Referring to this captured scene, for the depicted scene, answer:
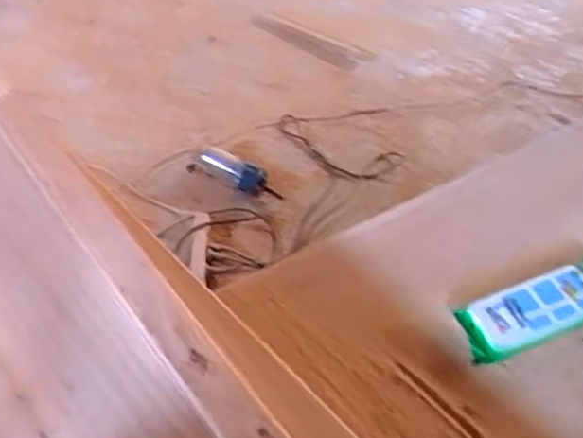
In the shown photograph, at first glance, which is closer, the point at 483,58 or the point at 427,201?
the point at 427,201

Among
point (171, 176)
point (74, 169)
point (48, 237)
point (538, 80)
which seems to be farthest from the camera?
point (538, 80)

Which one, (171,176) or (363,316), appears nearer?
(363,316)

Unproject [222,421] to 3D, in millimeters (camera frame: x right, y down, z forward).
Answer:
(-62, 183, 589)

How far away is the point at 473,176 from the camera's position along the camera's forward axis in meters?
1.04

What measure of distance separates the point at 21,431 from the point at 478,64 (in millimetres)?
1918

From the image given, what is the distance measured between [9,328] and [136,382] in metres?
0.15

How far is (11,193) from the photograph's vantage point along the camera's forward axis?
0.77m

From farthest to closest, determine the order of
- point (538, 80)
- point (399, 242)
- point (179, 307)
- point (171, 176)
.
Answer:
1. point (538, 80)
2. point (171, 176)
3. point (399, 242)
4. point (179, 307)

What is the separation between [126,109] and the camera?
1.88m

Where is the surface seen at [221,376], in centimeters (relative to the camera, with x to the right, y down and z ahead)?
(-6.6, 14.8, 61.2)

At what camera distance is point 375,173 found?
1.81 m

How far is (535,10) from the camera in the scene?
2.51m

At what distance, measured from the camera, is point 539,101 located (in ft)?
6.79

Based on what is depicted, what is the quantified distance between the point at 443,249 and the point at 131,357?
55.7 cm

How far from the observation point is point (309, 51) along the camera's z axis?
213.3cm

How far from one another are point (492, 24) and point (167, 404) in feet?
7.08

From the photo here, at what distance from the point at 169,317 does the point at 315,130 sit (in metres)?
1.32

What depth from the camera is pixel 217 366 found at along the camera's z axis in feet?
2.02

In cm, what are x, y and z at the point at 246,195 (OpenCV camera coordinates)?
(-11.6, -6.1, 166.2)

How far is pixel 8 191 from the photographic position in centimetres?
77.2

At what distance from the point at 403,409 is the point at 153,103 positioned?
1388mm

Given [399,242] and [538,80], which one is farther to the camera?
[538,80]
